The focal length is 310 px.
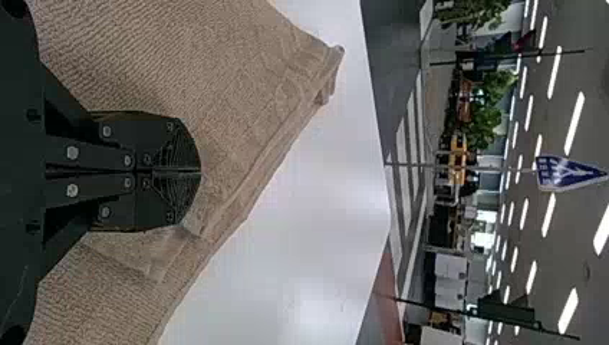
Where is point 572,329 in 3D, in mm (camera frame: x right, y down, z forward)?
(4340, 2574, 5005)

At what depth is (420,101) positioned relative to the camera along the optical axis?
614.6 centimetres

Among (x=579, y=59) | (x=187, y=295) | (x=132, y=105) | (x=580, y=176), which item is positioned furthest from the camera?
(x=579, y=59)

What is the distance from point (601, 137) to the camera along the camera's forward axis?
4.545 meters

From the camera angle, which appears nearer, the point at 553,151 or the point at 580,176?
the point at 580,176

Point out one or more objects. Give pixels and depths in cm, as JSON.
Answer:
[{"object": "towel", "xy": [237, 94], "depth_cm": 24.1}]

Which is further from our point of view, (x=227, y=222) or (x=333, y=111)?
(x=333, y=111)

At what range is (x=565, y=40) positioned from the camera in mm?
6533

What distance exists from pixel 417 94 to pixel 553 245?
13.730ft

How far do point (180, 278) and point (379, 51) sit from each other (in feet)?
12.700

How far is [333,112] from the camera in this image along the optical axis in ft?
1.477

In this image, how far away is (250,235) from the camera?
11.81 inches

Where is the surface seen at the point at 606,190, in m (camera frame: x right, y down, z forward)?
(4.169, 0.266, 4.256)

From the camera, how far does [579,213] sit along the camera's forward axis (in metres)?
5.114

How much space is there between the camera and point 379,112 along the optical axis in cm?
379.0

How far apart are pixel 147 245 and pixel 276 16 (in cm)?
21.3

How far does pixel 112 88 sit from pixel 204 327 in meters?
0.194

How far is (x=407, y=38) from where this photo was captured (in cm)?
497.7
